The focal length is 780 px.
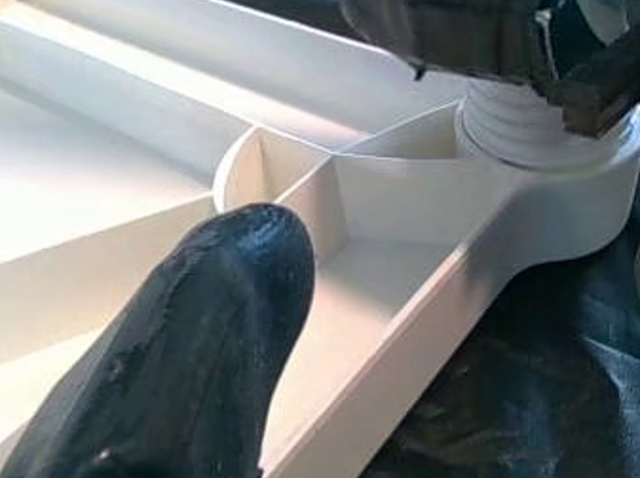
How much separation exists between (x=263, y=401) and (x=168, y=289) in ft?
0.057

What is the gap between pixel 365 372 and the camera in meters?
0.167

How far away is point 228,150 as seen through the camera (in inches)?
9.82

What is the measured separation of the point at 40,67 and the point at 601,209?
0.722 ft

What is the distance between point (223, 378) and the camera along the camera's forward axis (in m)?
0.072

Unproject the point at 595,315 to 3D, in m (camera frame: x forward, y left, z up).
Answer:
(0.200, -0.073, -0.020)

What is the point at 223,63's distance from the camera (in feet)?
0.992

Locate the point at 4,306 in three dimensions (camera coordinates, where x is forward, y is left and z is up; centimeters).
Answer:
(22.0, 8.3, -1.7)

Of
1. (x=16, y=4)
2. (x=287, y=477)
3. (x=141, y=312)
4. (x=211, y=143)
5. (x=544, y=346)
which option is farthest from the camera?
(x=16, y=4)

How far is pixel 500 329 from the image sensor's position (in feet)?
0.669

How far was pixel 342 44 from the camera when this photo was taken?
25.7cm

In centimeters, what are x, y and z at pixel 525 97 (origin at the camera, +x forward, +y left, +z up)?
(19.4, -5.3, 3.7)

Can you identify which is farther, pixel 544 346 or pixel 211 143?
pixel 211 143

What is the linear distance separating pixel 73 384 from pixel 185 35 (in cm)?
26.2

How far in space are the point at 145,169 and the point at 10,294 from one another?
0.063m

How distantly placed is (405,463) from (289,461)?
0.126 feet

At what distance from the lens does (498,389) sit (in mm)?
192

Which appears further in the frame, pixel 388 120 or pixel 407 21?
pixel 388 120

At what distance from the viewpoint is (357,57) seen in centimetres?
25.5

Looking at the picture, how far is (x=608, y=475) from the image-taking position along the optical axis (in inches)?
6.72

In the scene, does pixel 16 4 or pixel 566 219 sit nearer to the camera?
pixel 566 219

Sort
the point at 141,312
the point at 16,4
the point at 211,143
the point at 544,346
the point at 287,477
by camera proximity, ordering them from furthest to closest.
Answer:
the point at 16,4, the point at 211,143, the point at 544,346, the point at 287,477, the point at 141,312

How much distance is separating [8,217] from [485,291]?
156 millimetres
